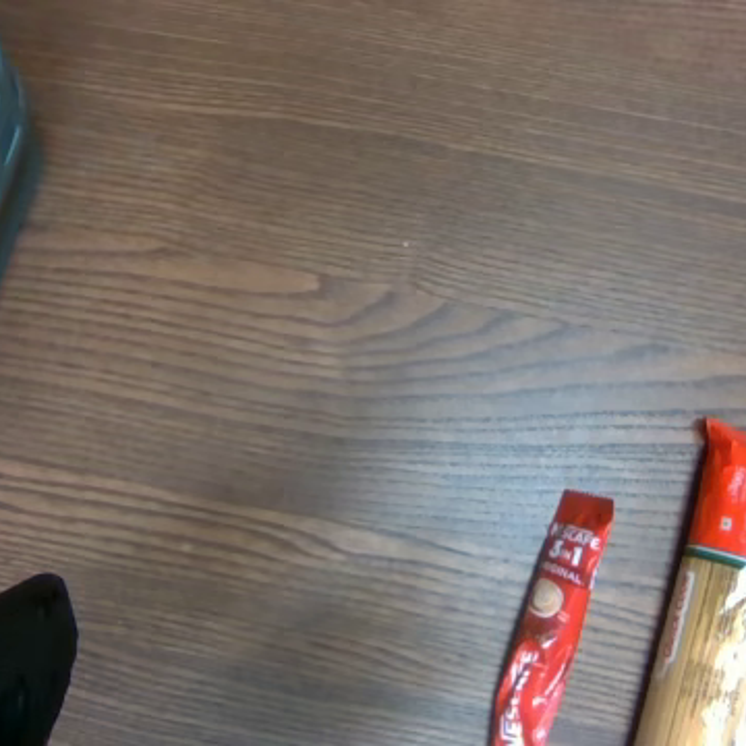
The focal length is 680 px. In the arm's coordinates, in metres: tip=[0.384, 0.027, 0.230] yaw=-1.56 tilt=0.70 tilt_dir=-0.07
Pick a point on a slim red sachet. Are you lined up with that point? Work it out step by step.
Slim red sachet: at (529, 695)
Where the gripper would land, going straight down: (385, 564)
Error right in the image ≈ 0.066 m
Error up in the image ≈ -0.057 m
Image right, in the arm's axes = (cos(yaw), sin(yaw)) = (cos(-1.56), sin(-1.56)) = (0.011, -1.000)
Image up, in the arm's axes = (-sin(yaw), cos(yaw)) = (1.000, 0.011)
Move = error right × image right + error up × image up = 0.066 × (0.011, -1.000) + (-0.057) × (1.000, 0.011) = (-0.056, -0.067) m
New position = tip + move = (0.384, 0.027) + (-0.056, -0.067) = (0.328, -0.040) m
Distance to move = √((-0.056)² + (-0.067)²) = 0.087 m
Lined up (within 0.02 m)? 0.087 ≥ 0.02, so no
